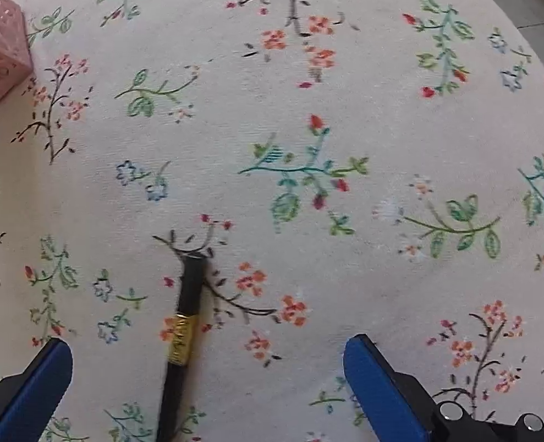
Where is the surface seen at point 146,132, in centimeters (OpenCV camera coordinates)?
(-4.8, -3.5, 12.3)

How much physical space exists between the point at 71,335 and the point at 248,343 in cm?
7.9

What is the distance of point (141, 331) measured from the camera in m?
0.120

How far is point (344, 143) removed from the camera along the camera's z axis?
117 millimetres

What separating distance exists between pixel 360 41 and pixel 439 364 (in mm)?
125

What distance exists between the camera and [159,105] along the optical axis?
123mm

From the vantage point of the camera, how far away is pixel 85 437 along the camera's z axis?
0.119 meters

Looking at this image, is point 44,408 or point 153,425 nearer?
point 44,408

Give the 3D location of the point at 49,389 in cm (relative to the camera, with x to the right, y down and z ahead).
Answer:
(-6.5, 5.1, 7.6)

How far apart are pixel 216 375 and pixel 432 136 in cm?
11.9

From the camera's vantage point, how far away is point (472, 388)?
0.350 feet

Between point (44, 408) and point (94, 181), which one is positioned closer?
point (44, 408)

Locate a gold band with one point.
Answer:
[182, 340]

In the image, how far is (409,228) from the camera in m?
0.113

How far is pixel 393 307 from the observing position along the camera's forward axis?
0.368 feet

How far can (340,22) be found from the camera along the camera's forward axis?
119 mm

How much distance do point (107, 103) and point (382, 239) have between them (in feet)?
0.397
